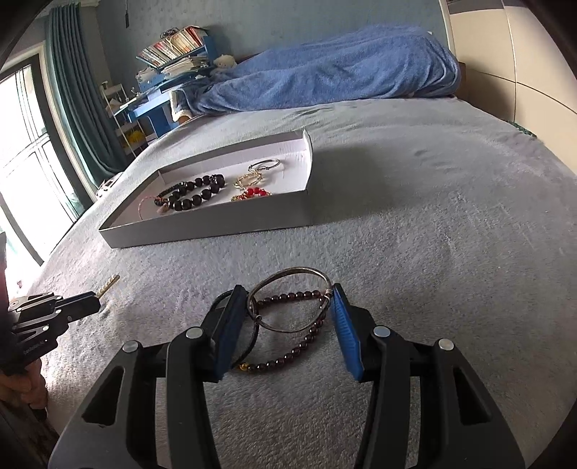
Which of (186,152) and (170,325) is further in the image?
(186,152)

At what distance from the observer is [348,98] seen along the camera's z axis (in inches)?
29.57

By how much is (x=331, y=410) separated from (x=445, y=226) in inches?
6.70

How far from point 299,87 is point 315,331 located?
3.168 ft

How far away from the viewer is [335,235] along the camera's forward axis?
0.606 ft

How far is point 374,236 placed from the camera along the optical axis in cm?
17.3

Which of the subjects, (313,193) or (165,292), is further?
(313,193)

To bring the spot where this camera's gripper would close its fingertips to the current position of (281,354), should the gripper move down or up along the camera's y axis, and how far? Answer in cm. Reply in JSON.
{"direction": "down", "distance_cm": 3.3}

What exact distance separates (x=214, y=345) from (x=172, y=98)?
1.229 meters

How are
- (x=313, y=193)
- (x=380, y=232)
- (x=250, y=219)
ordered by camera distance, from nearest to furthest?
1. (x=380, y=232)
2. (x=250, y=219)
3. (x=313, y=193)

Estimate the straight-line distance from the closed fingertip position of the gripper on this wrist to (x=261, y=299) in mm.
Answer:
31

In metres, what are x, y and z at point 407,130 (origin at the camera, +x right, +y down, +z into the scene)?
(0.243, -0.212, 0.358)

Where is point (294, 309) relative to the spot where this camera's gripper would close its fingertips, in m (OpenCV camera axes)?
(0.005, 0.012, 0.012)

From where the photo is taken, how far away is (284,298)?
148 mm

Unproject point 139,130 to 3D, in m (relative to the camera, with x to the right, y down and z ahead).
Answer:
(-1.525, -1.114, 1.749)

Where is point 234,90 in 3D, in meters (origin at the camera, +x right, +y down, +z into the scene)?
(-0.247, -0.706, 0.882)

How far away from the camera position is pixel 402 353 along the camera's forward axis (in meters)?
0.062

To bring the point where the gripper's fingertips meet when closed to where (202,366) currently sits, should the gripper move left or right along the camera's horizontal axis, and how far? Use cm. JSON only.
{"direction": "left", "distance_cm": 3.0}

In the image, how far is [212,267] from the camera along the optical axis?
188 millimetres

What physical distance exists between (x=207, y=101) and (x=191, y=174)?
0.796 m

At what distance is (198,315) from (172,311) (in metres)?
0.027

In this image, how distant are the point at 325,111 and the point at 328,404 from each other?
2.202 ft

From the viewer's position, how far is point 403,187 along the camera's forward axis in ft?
0.709

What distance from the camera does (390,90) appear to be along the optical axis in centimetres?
66.2

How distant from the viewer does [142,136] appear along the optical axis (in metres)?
1.787

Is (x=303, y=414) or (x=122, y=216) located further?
(x=122, y=216)

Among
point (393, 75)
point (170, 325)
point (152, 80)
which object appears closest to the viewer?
point (170, 325)
